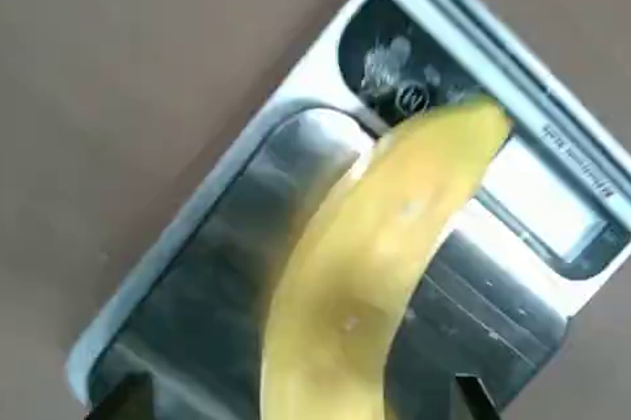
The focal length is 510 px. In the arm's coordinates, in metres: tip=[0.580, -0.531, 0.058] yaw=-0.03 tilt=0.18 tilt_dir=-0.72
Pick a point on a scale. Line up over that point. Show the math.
Scale: at (204, 289)
Going straight down, the gripper lands at: (304, 376)
Gap right in the picture ≈ -0.034 m
Gap up in the picture ≈ 0.017 m
Picture right, in the arm's axes = (cos(yaw), sin(yaw)) = (cos(-0.03), sin(-0.03)) = (1.000, -0.030)
Picture up, in the arm's axes = (-sin(yaw), cos(yaw)) = (0.030, 1.000)
Move = gap right × picture right + gap up × picture up = -0.034 × (1.000, -0.030) + 0.017 × (0.030, 1.000) = (-0.033, 0.018) m
Goal = tip + move = (0.580, -0.531) + (-0.033, 0.018) = (0.547, -0.513) m
Length of the move = √((-0.033)² + 0.018²) = 0.038 m
Lined up already (within 0.02 m)? 0.038 ≥ 0.02, so no
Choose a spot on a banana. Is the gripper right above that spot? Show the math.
Banana: at (350, 330)
Going straight down, the gripper lands at: (304, 376)
Gap right in the picture ≈ 0.015 m
Gap up in the picture ≈ 0.013 m
Picture right, in the arm's axes = (cos(yaw), sin(yaw)) = (cos(-0.03), sin(-0.03)) = (1.000, -0.030)
Picture up, in the arm's axes = (-sin(yaw), cos(yaw)) = (0.030, 1.000)
Move = gap right × picture right + gap up × picture up = 0.015 × (1.000, -0.030) + 0.013 × (0.030, 1.000) = (0.015, 0.013) m
Goal = tip + move = (0.580, -0.531) + (0.015, 0.013) = (0.595, -0.518) m
Length of the move = √(0.015² + 0.013²) = 0.01985 m
Lined up (within 0.02 m)? 0.01985 < 0.02, so yes
